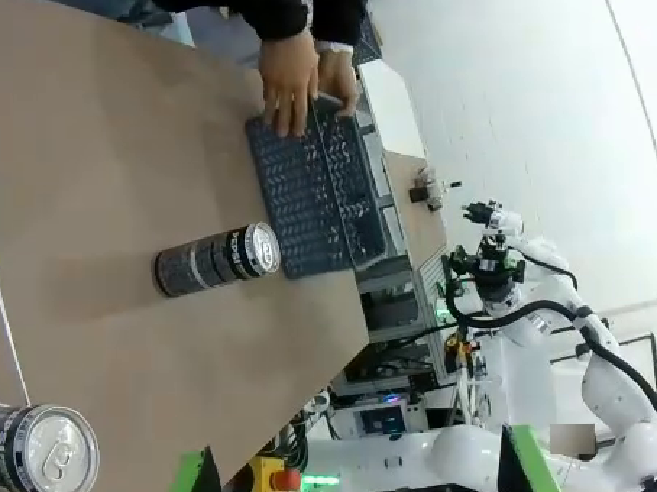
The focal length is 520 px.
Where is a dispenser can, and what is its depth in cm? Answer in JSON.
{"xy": [19, 452], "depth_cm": 22.9}
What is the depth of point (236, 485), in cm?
85.1
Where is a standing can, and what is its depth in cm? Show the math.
Location: (213, 259)
Edge pixels: (209, 236), (221, 283)
Size in the image = √((221 - 209)² + (283 - 236)²) = 49 px
Physical size ≈ 5.3 cm
Distance = focal length × physical size / size in the image = 520 × 5.3 / 49 = 56.2 cm
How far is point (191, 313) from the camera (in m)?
0.620
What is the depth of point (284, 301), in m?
0.857
